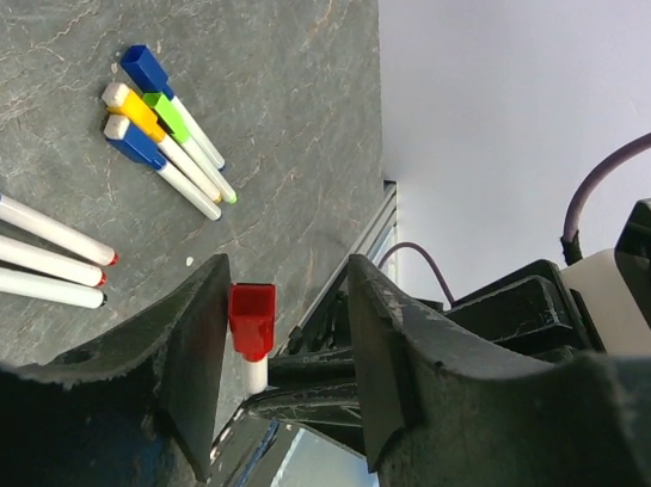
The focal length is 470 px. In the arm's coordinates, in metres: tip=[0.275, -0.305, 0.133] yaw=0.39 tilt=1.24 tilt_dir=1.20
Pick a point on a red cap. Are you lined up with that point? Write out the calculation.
Red cap: at (251, 301)
Going straight down, the gripper lands at: (44, 231)
Gap right in the picture ~ -0.021 m, after correcting for the viewing angle (in raw pixels, the point is right of the landing spot)
Gap up in the picture ~ -0.008 m
Picture right, in the arm's axes = (cos(yaw), sin(yaw)) = (cos(0.39), sin(0.39)) = (0.925, 0.380)
Picture up, in the arm's axes = (-sin(yaw), cos(yaw)) = (-0.380, 0.925)
Move = gap right * picture right + gap up * picture up = -0.021 * (0.925, 0.380) + (-0.008) * (-0.380, 0.925) = (-0.016, -0.015) m
Target = tip + move = (0.275, -0.305) + (-0.016, -0.015) = (0.259, -0.320) m
Length of the move = sqrt((-0.016)**2 + (-0.015)**2) = 0.022 m
Lined up (within 0.02 m)? 0.022 >= 0.02, so no
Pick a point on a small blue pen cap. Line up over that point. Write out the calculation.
Small blue pen cap: at (123, 134)
Going straight down, the gripper lands at: (44, 231)
Gap right in the picture ~ 0.043 m
Gap up in the picture ~ 0.042 m
Picture right, in the arm's axes = (cos(yaw), sin(yaw)) = (cos(0.39), sin(0.39)) = (0.925, 0.380)
Picture up, in the arm's axes = (-sin(yaw), cos(yaw)) = (-0.380, 0.925)
Move = gap right * picture right + gap up * picture up = 0.043 * (0.925, 0.380) + 0.042 * (-0.380, 0.925) = (0.024, 0.055) m
Target = tip + move = (0.275, -0.305) + (0.024, 0.055) = (0.299, -0.250) m
Length of the move = sqrt(0.024**2 + 0.055**2) = 0.060 m
Already lined up (within 0.02 m)? 0.060 >= 0.02, so no
